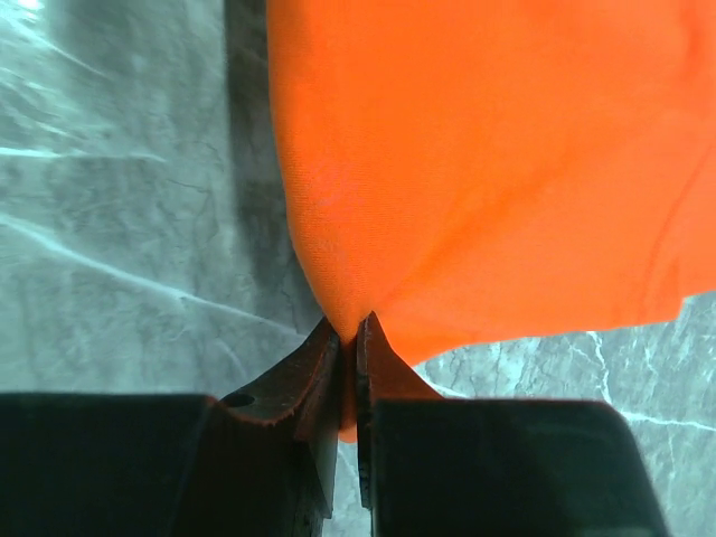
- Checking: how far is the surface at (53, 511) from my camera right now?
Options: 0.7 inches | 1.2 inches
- 1.2 inches
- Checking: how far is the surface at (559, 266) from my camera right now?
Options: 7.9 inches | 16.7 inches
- 7.9 inches
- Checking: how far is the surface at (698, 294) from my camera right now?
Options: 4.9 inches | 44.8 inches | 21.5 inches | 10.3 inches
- 10.3 inches
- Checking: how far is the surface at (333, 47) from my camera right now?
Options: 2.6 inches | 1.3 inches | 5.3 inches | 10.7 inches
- 5.3 inches
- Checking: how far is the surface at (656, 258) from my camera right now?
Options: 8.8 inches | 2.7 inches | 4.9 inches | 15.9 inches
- 8.8 inches
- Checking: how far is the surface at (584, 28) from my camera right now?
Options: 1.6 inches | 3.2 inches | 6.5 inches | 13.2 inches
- 6.5 inches
